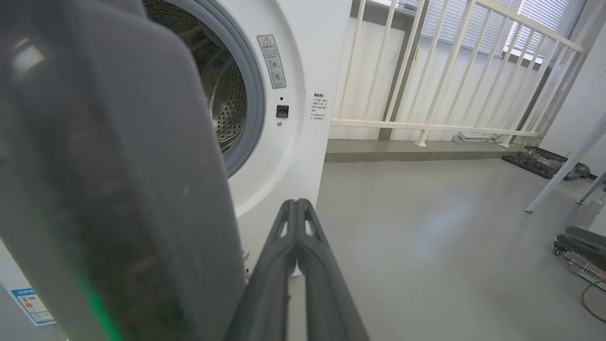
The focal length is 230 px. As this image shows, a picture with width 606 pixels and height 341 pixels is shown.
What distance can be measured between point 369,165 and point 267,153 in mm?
1115

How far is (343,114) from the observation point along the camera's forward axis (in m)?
1.442

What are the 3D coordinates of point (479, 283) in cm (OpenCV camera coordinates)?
(54.8, 36.6, 69.9)

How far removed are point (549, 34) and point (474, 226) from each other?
146.9cm

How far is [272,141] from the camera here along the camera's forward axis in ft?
1.435

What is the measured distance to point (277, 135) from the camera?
435 millimetres

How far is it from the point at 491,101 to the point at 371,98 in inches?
36.20

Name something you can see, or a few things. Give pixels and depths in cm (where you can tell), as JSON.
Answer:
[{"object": "door", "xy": [119, 189]}, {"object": "white railing", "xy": [450, 71], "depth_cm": 134.3}, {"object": "white table leg", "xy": [563, 170]}]

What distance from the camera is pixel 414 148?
1.564 m

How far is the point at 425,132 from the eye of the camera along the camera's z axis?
1.540m

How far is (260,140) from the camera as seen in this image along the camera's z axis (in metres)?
0.431

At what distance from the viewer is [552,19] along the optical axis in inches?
55.49

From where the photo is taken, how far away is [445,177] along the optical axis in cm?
137.0

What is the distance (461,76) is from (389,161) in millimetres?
691

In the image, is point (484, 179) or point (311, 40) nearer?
point (311, 40)

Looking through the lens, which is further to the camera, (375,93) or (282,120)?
(375,93)

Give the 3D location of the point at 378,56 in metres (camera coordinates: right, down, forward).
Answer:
(0.435, -0.616, 1.316)

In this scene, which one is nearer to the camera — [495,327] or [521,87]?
[495,327]
